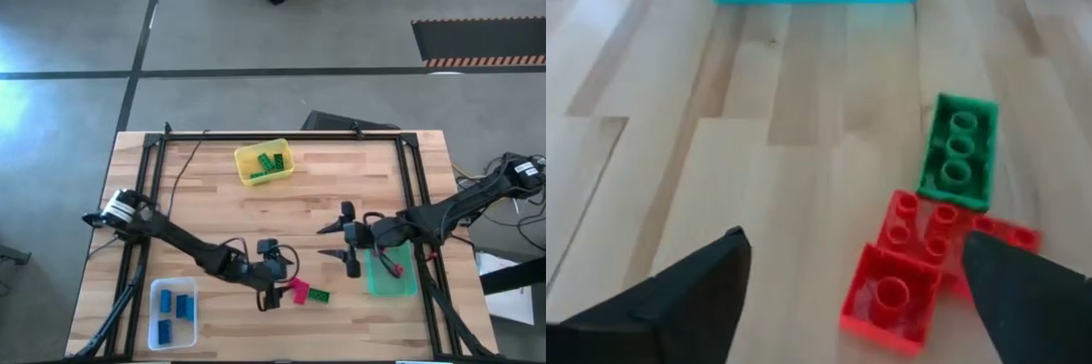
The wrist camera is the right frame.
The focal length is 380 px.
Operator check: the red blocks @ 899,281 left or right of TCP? That's right.
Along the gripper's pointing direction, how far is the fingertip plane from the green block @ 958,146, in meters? 0.082 m along the approach axis.
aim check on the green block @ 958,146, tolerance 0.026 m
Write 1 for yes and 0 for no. 0
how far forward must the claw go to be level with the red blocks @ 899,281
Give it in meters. 0.030 m.
